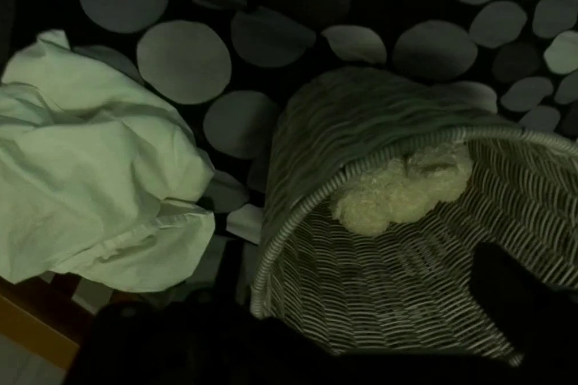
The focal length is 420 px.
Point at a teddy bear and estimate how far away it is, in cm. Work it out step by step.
Position in the image: (395, 196)
Edges: (333, 216), (472, 164)
Size in the image = √((472 - 333)² + (216 - 164)²) = 148 px
Physical size ≈ 15.8 cm
Depth = focal length · physical size / size in the image = 420 · 15.8 / 148 = 44.8 cm
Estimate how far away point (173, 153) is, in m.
0.476
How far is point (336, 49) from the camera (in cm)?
46.3
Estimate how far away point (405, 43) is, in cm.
46.1
